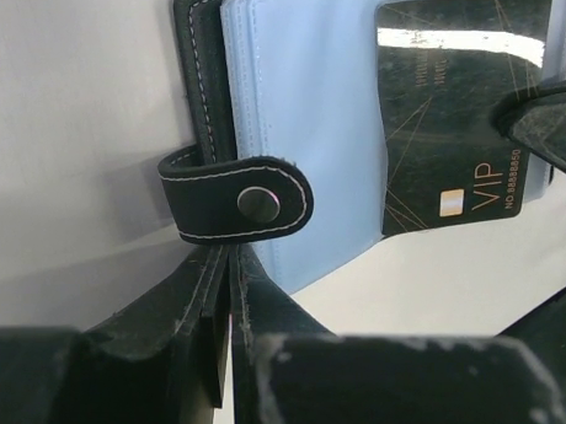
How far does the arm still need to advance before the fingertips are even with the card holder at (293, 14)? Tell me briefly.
About 3 cm, forward only.
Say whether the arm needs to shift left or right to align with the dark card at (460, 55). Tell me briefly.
For the dark card, it's right.
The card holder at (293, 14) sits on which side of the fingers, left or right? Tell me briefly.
Right for the card holder at (293, 14).
